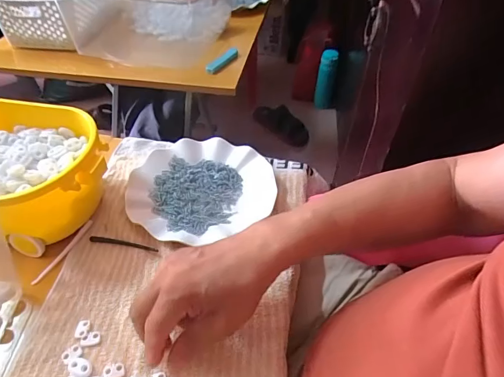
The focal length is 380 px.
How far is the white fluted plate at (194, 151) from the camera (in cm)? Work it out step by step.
Edge pixels: (124, 193), (277, 193)
Physical span across the view ≈ 19.8 cm
Span in pixels = 277 - 124 = 153 px
Depth = focal length * physical span / span in pixels = 380 * 19.8 / 153 = 49.2 cm
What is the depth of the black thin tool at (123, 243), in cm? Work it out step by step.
Edge pixels: (89, 238), (157, 249)
Physical span across the view ≈ 8.0 cm
Span in pixels = sqrt((157 - 89)^2 + (249 - 238)^2) = 69 px
Depth = focal length * physical span / span in pixels = 380 * 8.0 / 69 = 44.1 cm
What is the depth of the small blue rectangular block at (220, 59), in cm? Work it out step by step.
Edge pixels: (206, 72), (237, 49)
Physical span across the view ≈ 7.8 cm
Span in pixels = sqrt((237 - 206)^2 + (72 - 49)^2) = 39 px
Depth = focal length * physical span / span in pixels = 380 * 7.8 / 39 = 76.0 cm
